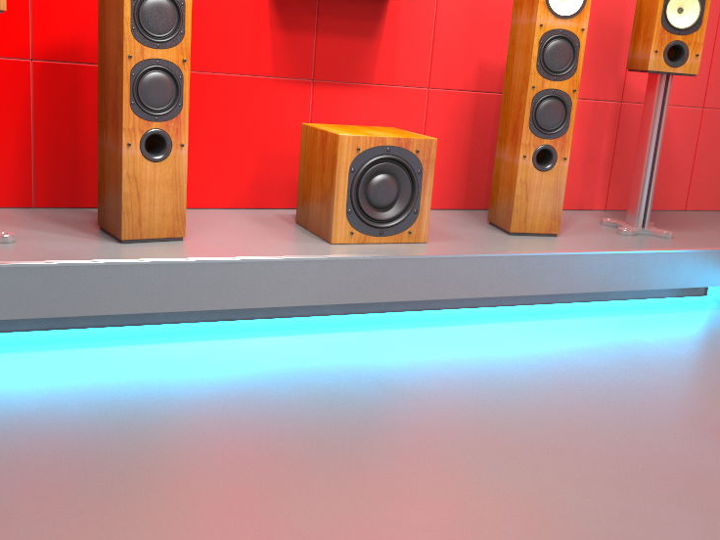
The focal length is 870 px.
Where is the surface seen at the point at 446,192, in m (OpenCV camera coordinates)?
(0.37, -0.33, 3.69)

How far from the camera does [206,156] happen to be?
324 cm

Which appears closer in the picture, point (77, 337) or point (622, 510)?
point (622, 510)

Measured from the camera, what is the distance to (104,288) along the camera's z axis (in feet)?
7.91

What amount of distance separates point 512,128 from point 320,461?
5.88 feet

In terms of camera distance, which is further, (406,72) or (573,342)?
(406,72)

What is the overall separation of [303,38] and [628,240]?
4.81 ft

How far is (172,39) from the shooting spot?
8.40ft

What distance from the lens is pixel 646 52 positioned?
3342 mm

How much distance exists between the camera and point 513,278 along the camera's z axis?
296 centimetres

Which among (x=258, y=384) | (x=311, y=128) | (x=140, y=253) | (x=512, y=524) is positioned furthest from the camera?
(x=311, y=128)

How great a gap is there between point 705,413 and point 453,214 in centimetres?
152

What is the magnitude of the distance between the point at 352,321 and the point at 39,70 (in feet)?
4.40

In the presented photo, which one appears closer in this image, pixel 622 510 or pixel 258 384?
pixel 622 510

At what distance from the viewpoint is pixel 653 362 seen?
8.91 ft

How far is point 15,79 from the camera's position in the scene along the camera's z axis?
2916 mm

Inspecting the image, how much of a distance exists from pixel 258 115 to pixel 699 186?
229 cm

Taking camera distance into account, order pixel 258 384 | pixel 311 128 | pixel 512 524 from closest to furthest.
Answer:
pixel 512 524 < pixel 258 384 < pixel 311 128

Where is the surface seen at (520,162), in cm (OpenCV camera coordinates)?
(59, -39, 319)

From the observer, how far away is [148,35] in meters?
2.52

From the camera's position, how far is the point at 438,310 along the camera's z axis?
3.10m

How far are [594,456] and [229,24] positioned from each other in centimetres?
202

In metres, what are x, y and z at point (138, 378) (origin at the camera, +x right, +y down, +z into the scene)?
(-0.58, 0.28, 2.27)
